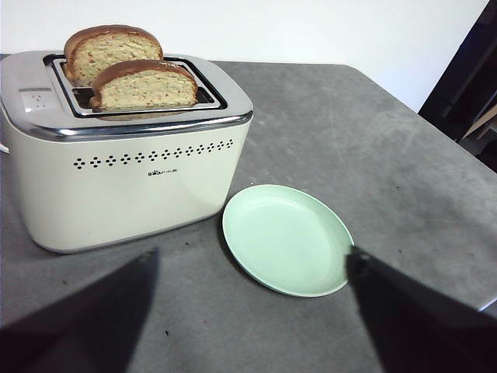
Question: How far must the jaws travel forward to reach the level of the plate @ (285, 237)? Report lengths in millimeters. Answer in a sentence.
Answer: The gripper's remaining advance to be level with the plate @ (285, 237) is 346 mm.

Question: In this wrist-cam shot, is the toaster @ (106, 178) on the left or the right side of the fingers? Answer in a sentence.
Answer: For alignment with the toaster @ (106, 178), the direction of travel is left.

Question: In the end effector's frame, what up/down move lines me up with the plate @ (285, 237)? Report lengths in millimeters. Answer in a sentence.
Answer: The gripper's vertical error to the plate @ (285, 237), expressed in its own frame, is 180 mm down.

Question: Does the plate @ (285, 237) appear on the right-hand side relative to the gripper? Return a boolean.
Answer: true

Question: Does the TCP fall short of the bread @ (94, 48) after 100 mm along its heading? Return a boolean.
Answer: true

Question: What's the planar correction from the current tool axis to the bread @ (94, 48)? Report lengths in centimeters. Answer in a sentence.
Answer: In the gripper's frame, pointing the fingers straight at the bread @ (94, 48) calls for a shift of 16 cm to the left and 8 cm up.

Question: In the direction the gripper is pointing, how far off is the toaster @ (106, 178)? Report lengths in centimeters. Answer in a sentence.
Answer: In the gripper's forward direction, the gap from the tips to the toaster @ (106, 178) measures 21 cm.

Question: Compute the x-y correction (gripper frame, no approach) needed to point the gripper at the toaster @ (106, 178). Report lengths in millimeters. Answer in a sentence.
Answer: To line the gripper up with the toaster @ (106, 178) in its own frame, it should move 146 mm to the left and 42 mm down.

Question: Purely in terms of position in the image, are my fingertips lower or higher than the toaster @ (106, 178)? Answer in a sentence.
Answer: The fingertips are lower in the image.

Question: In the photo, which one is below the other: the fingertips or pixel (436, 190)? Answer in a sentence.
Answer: In the photo, the fingertips are below pixel (436, 190).

